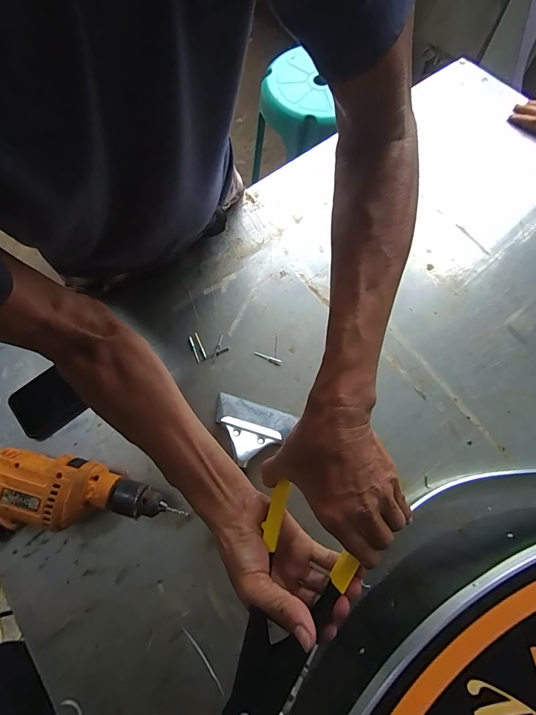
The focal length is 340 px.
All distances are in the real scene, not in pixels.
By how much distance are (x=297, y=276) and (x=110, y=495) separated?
1.400 feet

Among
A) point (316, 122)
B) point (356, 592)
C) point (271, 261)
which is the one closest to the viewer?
point (356, 592)

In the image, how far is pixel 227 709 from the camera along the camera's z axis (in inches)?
11.36

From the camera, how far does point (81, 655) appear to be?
421 millimetres

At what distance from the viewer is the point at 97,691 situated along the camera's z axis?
41.0 centimetres

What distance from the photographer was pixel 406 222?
282mm

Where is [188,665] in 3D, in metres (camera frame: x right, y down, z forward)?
(-0.096, 0.371, 0.416)

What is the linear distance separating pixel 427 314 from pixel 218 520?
17.51 inches

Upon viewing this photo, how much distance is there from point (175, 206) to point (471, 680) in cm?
49.6

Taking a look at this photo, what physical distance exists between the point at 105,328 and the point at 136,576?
32.8 centimetres

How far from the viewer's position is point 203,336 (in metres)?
0.553

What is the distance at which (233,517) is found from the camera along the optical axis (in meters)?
0.327

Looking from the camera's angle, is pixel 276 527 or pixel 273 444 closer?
pixel 276 527

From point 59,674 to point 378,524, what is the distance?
0.435 m

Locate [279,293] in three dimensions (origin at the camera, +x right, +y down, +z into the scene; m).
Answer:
(0.020, -0.108, 0.581)

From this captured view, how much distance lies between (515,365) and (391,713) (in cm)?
46.6

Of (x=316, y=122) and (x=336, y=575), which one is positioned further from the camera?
(x=316, y=122)

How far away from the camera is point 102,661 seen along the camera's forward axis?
0.422 meters

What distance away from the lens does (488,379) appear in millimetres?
523

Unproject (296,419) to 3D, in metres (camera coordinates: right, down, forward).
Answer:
(0.042, 0.090, 0.505)

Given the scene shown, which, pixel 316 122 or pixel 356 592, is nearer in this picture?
pixel 356 592

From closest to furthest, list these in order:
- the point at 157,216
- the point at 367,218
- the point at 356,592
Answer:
the point at 367,218, the point at 356,592, the point at 157,216

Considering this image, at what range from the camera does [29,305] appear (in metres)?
0.280
